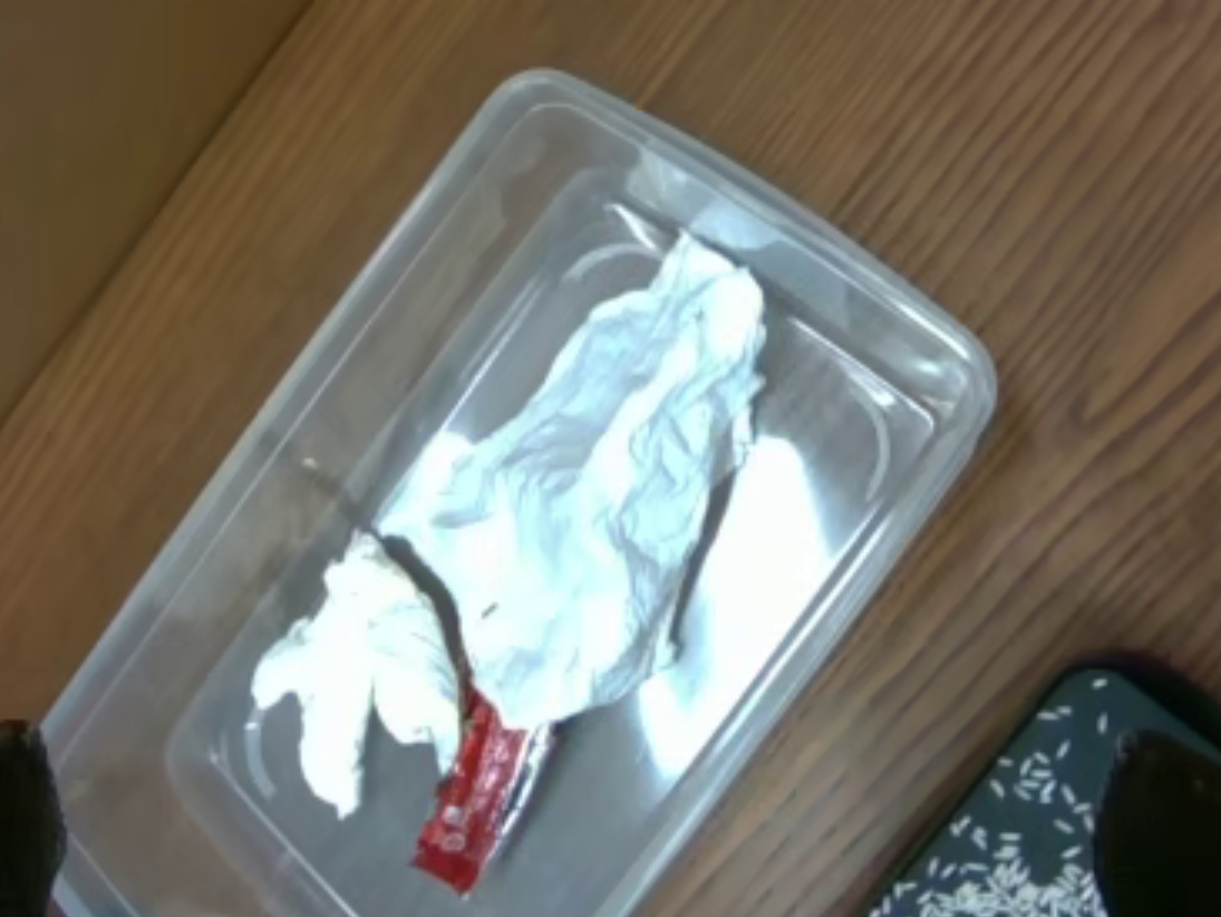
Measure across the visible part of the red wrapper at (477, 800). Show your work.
Actual span ~ 5.5 cm
Opposite edges: (446, 880), (505, 731)
Span in the image = sqrt((505 - 446)**2 + (880 - 731)**2) = 160 px
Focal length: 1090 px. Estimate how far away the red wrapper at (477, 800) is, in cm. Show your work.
Depth = focal length * actual span / span in the image = 1090 * 5.5 / 160 = 37.5 cm
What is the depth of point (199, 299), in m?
0.505
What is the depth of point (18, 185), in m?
0.456
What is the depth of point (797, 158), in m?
0.427
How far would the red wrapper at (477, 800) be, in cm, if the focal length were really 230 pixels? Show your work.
Depth = focal length * actual span / span in the image = 230 * 5.5 / 160 = 7.9 cm
